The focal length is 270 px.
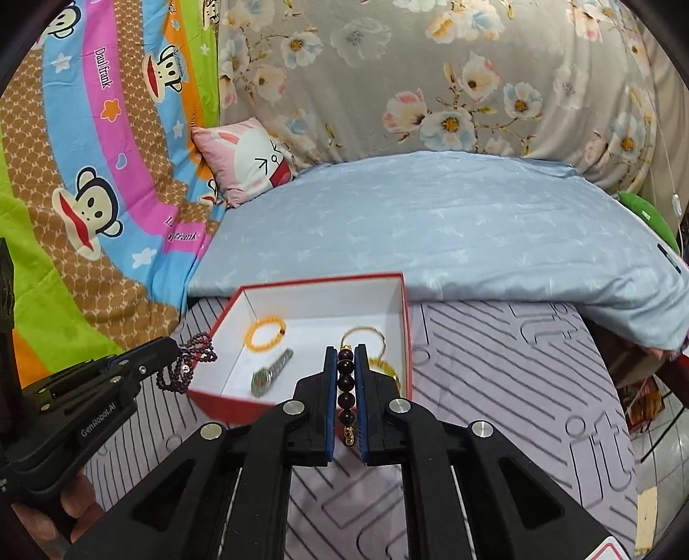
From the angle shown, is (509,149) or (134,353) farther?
(509,149)

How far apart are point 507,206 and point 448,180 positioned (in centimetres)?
24.5

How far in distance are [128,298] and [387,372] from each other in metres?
0.485

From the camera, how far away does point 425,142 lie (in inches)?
36.06

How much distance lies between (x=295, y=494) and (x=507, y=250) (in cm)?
44.6

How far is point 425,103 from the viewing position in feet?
2.588

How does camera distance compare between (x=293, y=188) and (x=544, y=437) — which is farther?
(x=293, y=188)

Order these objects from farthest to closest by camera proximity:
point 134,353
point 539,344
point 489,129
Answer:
point 489,129, point 539,344, point 134,353

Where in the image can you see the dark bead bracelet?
[347, 388]

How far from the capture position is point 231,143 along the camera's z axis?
78.5cm

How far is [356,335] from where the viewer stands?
0.341 metres

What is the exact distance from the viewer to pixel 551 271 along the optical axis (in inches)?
12.54

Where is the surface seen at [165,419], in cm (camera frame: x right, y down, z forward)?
(-23.6, 17.0, 26.0)

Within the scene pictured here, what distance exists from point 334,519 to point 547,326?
336 millimetres

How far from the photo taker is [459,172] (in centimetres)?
77.1

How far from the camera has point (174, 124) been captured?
1.884 feet

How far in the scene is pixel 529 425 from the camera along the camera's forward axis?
0.621 ft

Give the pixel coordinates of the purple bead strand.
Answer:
(187, 366)

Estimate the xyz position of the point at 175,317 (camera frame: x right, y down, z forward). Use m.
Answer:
(-0.330, 0.053, 0.441)
